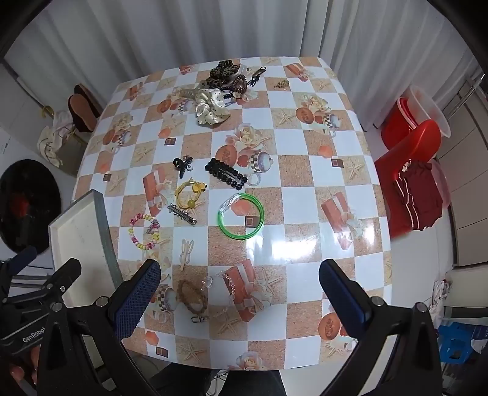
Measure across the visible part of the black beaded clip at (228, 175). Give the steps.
True size ≈ 7.9 cm
Edges: (208, 163), (244, 184)
Size in the image = √((244 - 208)² + (184 - 163)²) = 42 px
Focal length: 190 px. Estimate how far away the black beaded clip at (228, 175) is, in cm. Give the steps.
Depth = focal length × true size / size in the image = 190 × 7.9 / 42 = 35.7 cm
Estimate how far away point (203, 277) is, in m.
0.29
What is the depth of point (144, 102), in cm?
43.0
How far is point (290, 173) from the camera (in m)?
0.33
